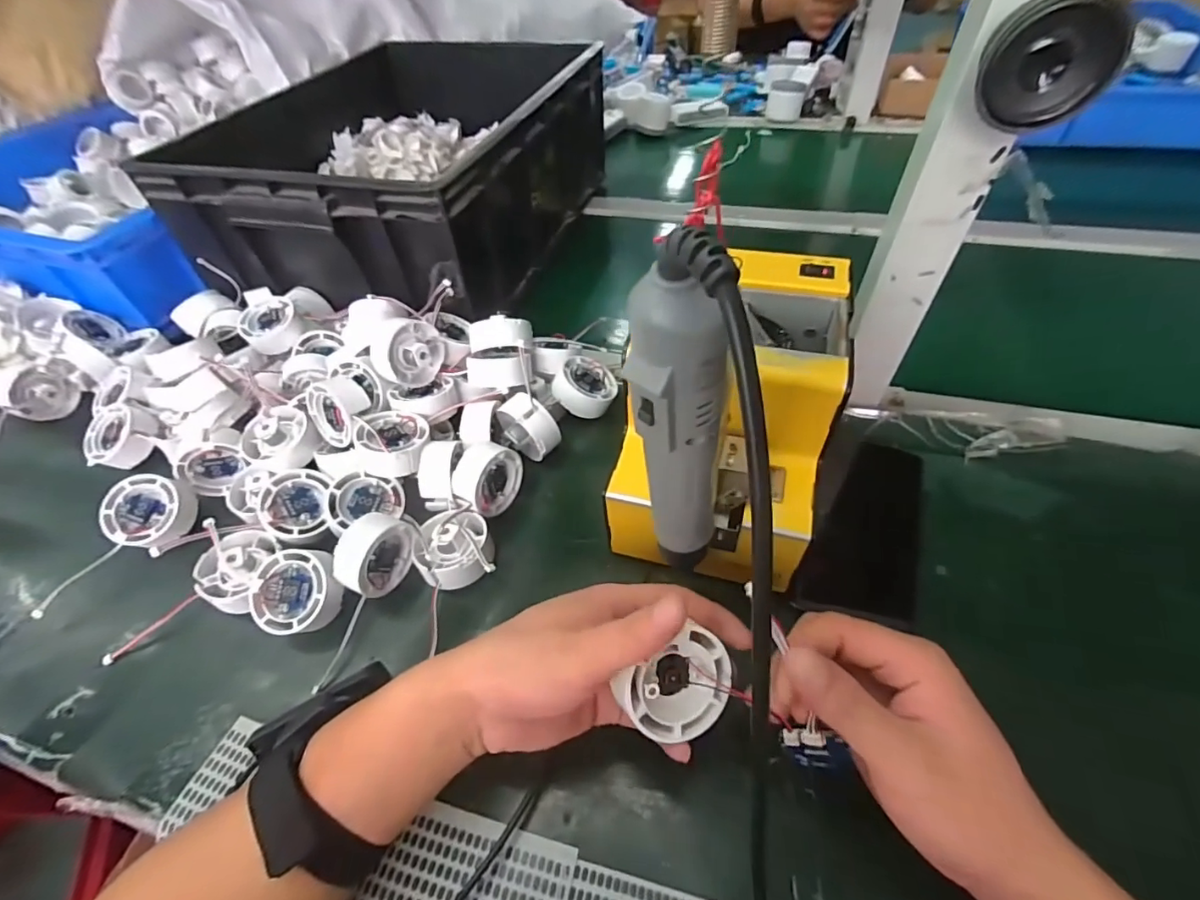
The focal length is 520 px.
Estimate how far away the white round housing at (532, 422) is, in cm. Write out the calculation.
Endpoints: (501, 403), (550, 452)
Real size ~ 5.6 cm
Size in pixels = sqrt((550 - 501)**2 + (452 - 403)**2) = 69 px
Depth = focal length * real size / size in pixels = 520 * 5.6 / 69 = 42.2 cm
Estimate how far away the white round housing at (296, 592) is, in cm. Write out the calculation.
Endpoints: (249, 591), (344, 591)
Real size ~ 6.4 cm
Size in pixels = 344 - 249 = 95 px
Depth = focal length * real size / size in pixels = 520 * 6.4 / 95 = 35.0 cm
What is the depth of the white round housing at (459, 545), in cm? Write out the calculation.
Endpoints: (414, 550), (494, 550)
Real size ~ 5.7 cm
Size in pixels = 494 - 414 = 80 px
Depth = focal length * real size / size in pixels = 520 * 5.7 / 80 = 37.0 cm
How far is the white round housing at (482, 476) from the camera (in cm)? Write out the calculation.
Endpoints: (513, 450), (480, 514)
Real size ~ 5.6 cm
Size in pixels = sqrt((513 - 480)**2 + (514 - 450)**2) = 72 px
Depth = focal length * real size / size in pixels = 520 * 5.6 / 72 = 40.4 cm
